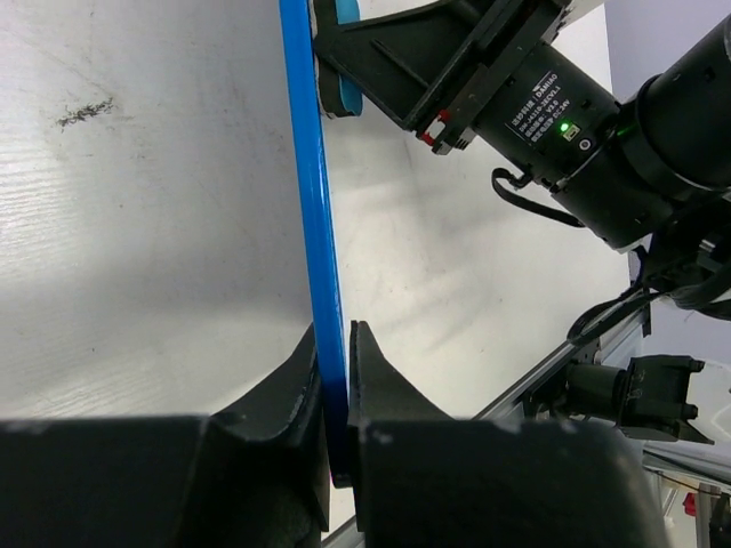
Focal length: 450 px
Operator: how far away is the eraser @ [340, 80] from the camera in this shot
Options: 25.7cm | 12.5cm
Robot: 25.7cm
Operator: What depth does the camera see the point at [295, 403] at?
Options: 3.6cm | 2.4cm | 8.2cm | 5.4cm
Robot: 8.2cm
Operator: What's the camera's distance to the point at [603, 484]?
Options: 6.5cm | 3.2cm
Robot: 3.2cm
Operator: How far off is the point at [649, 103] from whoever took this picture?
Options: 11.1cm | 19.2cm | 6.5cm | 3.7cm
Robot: 19.2cm
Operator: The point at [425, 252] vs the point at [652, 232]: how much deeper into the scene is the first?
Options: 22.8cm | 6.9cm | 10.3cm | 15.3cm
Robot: 15.3cm
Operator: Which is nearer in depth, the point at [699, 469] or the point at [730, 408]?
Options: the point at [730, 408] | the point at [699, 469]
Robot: the point at [730, 408]
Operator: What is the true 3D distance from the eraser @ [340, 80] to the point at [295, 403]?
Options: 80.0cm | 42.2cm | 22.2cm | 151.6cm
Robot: 22.2cm
